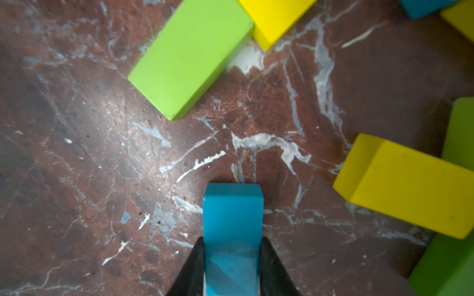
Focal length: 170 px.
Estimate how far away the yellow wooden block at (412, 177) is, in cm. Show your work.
Physical size ≈ 3.0 cm
Edges: (399, 218), (421, 152)
Apparent size = √((421 − 399)² + (218 − 152)²) = 70 px
Distance = focal length × physical size ÷ apparent size = 170 × 3.0 ÷ 70 = 7.3 cm
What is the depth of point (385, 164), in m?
0.073
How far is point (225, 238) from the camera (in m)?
0.083
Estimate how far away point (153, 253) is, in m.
0.106
